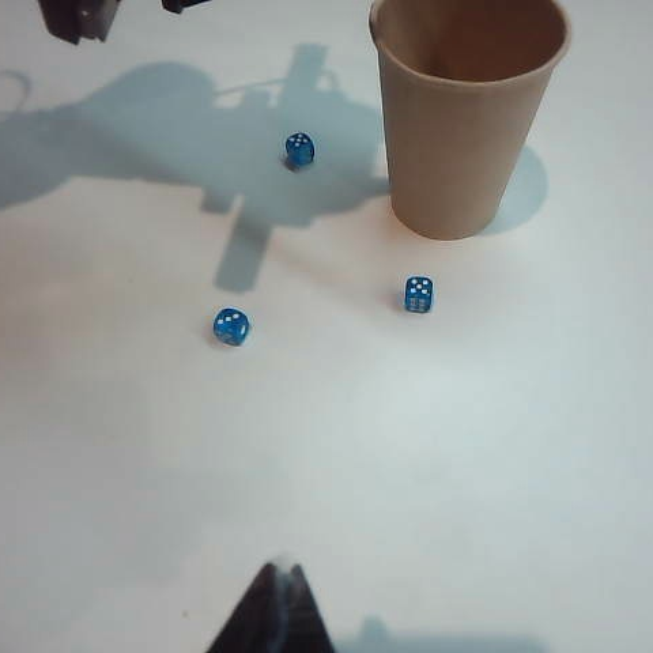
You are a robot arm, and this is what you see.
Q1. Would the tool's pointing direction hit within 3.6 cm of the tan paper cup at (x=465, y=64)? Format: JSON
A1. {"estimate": false}

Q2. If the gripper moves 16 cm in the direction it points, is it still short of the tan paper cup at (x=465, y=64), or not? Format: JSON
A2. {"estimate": true}

